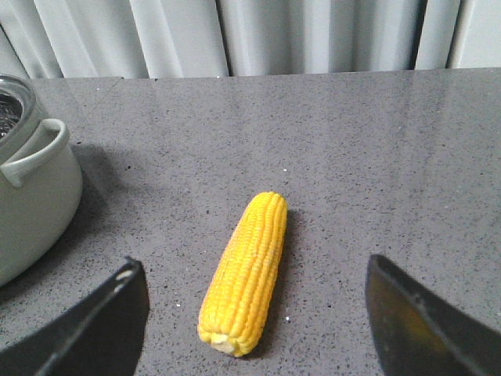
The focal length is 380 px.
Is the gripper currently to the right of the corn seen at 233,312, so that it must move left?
yes
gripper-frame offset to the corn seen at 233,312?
left 0.013 m, down 0.118 m and forward 0.129 m
